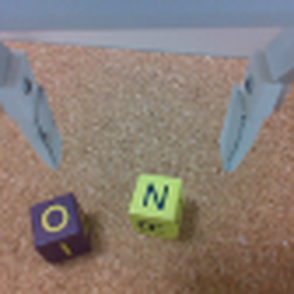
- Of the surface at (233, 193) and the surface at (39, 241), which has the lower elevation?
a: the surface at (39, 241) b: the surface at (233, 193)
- b: the surface at (233, 193)
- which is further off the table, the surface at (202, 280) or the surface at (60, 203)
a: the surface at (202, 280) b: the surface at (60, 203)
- b: the surface at (60, 203)
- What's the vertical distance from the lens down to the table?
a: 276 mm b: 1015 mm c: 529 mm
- a: 276 mm
